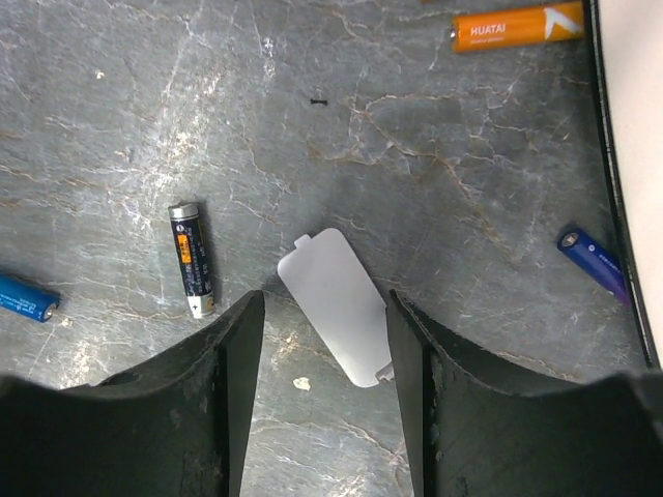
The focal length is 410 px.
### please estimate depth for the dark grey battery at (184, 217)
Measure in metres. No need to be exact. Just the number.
0.14

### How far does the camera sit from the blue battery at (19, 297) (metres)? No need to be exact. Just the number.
0.15

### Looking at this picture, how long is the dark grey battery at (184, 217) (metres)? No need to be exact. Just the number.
0.04

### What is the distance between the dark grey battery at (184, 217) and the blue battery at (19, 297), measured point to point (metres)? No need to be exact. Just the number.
0.07

